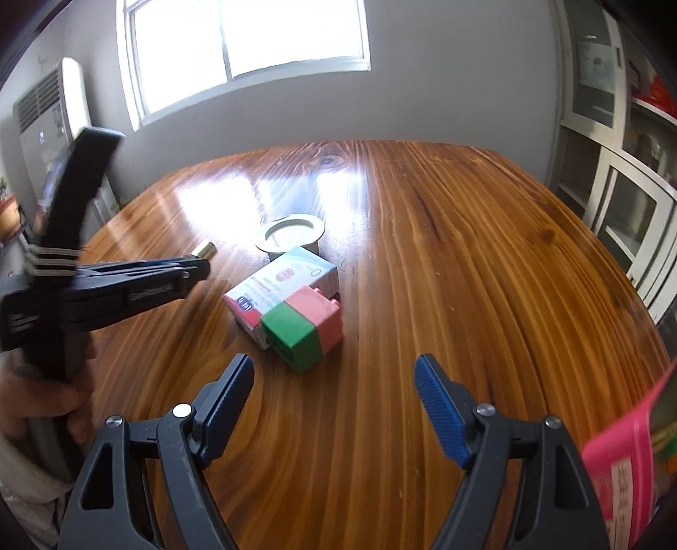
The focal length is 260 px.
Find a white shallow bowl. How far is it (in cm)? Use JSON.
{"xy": [295, 229], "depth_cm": 24.2}
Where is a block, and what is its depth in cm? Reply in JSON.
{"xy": [292, 335], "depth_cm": 14.0}
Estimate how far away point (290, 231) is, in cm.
24.2
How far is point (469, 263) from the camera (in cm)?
21.5
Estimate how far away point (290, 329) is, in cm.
14.3
